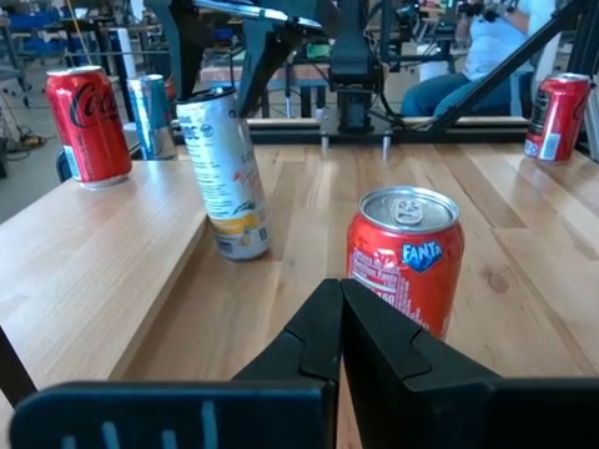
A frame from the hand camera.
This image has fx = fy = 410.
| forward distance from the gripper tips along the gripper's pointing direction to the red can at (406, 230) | 3.7 inches |
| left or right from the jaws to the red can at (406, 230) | Right |
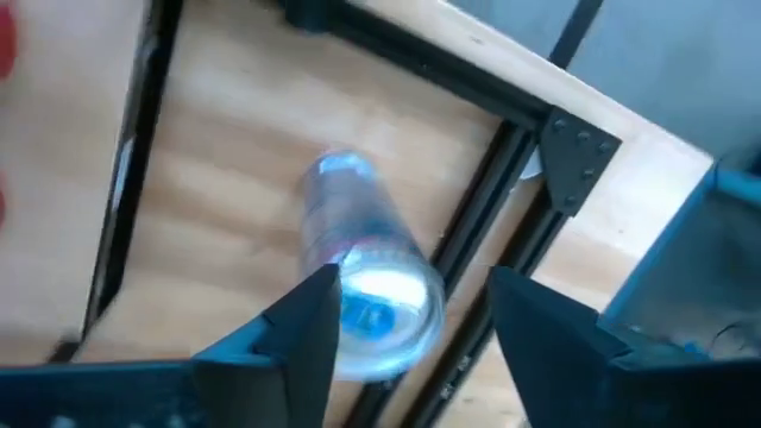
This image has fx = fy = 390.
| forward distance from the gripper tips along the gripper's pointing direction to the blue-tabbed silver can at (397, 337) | 0.7 inches |
